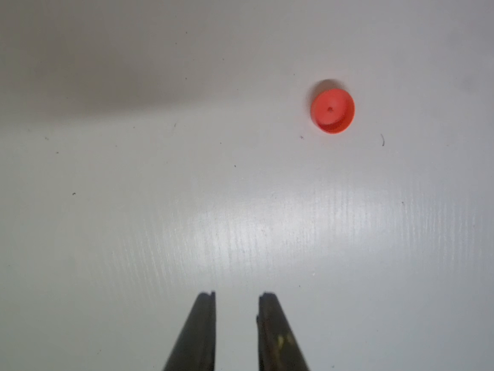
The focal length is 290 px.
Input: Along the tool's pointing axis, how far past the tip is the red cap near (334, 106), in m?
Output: 0.111
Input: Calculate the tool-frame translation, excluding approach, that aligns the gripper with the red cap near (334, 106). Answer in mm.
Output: right by 62, up by 27
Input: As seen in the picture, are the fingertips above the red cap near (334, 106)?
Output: no
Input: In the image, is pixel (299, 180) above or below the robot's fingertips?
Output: above
